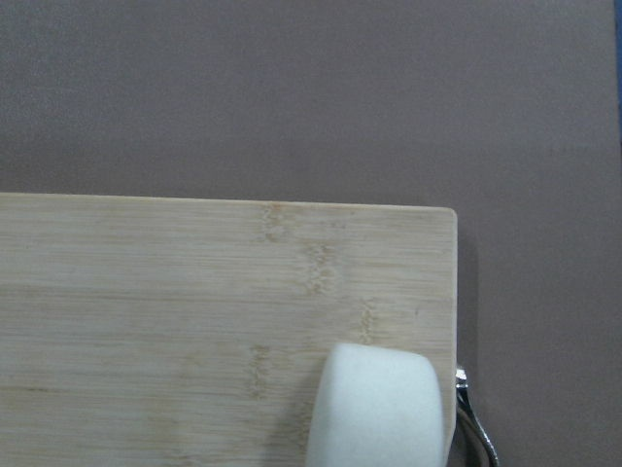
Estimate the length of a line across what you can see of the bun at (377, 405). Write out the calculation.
Physical size: about 3.8 cm
Opposite edges: (315, 405), (442, 405)
Size in pixels = 442 - 315 = 127 px
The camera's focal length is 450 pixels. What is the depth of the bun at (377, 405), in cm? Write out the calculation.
Depth = focal length * physical size / size in pixels = 450 * 3.8 / 127 = 13.5 cm
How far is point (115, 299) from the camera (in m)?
0.170
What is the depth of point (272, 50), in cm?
19.4
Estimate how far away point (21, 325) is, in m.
0.170
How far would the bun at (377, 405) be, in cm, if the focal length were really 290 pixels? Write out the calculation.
Depth = focal length * physical size / size in pixels = 290 * 3.8 / 127 = 8.7 cm
